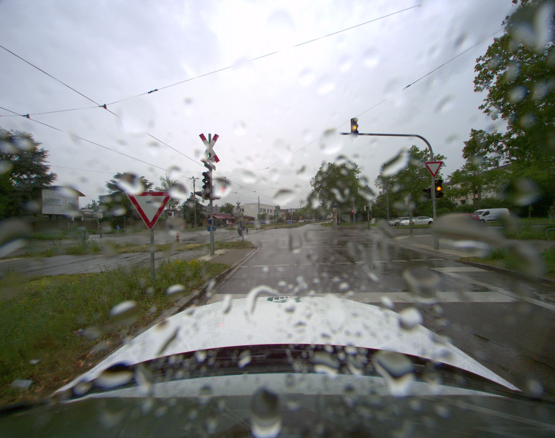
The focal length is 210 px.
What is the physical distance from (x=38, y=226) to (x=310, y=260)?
56595mm

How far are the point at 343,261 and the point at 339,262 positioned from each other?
12cm

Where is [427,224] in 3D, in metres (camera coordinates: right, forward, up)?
(21.00, 29.90, -0.91)

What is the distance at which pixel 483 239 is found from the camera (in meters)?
11.1

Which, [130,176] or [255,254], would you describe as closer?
[255,254]

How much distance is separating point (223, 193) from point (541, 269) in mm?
10192

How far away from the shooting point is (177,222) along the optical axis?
4665cm

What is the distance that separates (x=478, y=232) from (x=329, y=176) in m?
41.8

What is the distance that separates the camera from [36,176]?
127 feet

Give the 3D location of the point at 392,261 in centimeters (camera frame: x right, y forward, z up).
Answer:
(390, 731, -150)

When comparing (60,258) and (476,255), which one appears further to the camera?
(60,258)

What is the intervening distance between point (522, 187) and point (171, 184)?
245 feet

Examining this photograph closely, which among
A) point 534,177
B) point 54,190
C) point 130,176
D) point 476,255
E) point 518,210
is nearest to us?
point 476,255

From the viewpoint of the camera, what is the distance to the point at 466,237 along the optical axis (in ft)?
41.1

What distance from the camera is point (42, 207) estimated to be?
3907 centimetres

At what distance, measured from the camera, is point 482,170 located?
38.2m

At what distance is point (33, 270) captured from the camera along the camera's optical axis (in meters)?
7.05

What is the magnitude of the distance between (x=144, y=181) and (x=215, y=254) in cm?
7433

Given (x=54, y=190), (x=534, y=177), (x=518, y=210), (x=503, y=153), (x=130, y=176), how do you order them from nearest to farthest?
(x=503, y=153)
(x=534, y=177)
(x=54, y=190)
(x=518, y=210)
(x=130, y=176)

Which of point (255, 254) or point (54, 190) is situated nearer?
point (255, 254)

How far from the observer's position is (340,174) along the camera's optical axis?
48.9 metres

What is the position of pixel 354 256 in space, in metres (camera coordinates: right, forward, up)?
(2.86, 8.08, -1.49)

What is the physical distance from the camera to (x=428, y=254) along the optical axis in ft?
26.9
